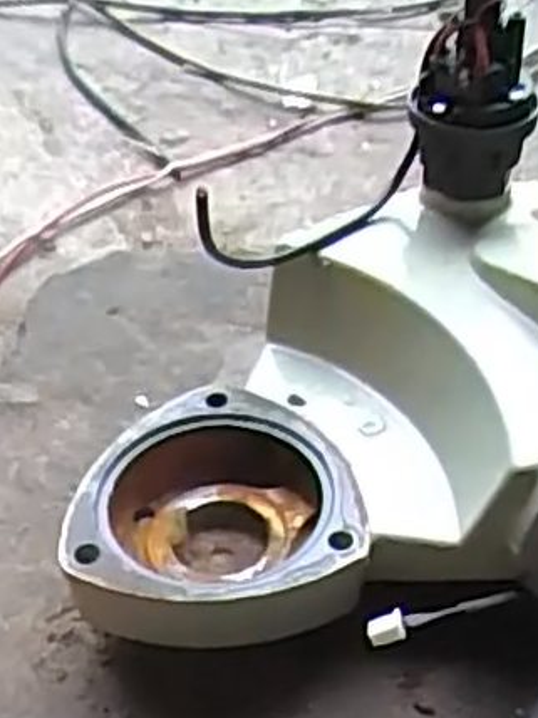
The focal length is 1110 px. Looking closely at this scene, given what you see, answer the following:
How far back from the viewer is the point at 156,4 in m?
0.609

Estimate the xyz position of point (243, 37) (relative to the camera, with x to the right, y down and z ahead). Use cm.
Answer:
(-1.2, -16.2, 59.6)

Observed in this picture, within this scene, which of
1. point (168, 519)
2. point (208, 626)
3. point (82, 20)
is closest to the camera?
point (208, 626)

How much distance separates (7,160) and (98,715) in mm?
304

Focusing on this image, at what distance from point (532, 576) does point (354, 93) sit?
0.333 metres

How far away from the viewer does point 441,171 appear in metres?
0.344

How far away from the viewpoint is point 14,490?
0.355 meters

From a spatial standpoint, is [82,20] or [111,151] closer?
[111,151]

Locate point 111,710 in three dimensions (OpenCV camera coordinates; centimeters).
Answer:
(-4.4, 9.7, 30.1)

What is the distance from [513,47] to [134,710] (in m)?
0.216

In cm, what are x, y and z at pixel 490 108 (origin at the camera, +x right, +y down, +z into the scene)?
(6.4, -7.1, 32.6)

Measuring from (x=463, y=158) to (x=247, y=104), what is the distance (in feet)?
0.798

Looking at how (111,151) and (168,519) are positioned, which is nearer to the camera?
(168,519)

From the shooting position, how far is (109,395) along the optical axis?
1.244 ft

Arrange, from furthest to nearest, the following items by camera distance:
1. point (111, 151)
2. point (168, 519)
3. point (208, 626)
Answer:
point (111, 151), point (168, 519), point (208, 626)

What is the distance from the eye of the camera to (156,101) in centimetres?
56.5

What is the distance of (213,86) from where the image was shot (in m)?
0.570

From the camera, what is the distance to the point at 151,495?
331 mm

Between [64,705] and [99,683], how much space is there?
0.037 feet

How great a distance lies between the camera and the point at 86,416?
37.3cm

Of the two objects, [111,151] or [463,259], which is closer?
[463,259]

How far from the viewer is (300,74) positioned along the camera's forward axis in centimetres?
56.8

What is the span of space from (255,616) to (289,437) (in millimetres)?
61
